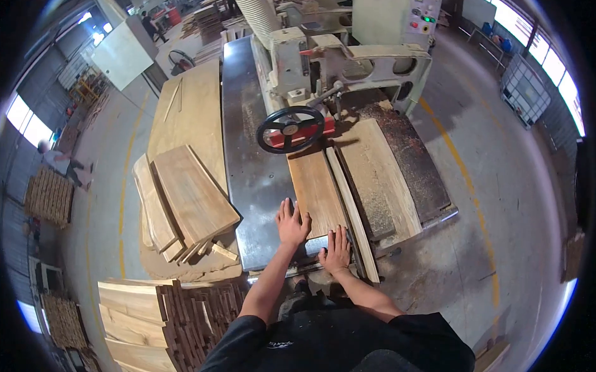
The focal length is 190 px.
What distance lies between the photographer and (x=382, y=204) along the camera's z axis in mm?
679

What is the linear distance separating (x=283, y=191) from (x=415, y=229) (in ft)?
1.74

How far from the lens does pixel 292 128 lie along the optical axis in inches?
23.73

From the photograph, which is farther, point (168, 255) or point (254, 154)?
point (254, 154)

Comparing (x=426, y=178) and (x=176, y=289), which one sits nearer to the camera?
(x=176, y=289)

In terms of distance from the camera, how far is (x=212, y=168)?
2.682 ft

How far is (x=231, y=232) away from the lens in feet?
2.41

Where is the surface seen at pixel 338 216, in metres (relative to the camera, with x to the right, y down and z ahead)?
(0.142, 0.107, 0.659)

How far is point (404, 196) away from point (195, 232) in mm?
776

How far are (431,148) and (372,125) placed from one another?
1305 millimetres

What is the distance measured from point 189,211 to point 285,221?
36.4 cm

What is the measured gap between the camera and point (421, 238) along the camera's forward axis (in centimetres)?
134.6

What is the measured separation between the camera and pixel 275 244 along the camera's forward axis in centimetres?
66.9

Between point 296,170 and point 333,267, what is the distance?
38.1 centimetres

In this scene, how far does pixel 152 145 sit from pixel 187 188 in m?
0.56

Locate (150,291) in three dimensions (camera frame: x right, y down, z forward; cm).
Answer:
(-49.5, 35.6, 43.5)

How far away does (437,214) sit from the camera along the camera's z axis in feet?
2.17

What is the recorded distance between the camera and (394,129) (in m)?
0.79

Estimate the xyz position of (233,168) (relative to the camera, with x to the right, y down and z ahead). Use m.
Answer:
(-0.274, -0.076, 0.796)

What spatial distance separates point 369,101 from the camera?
0.88 m

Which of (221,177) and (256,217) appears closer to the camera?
(256,217)
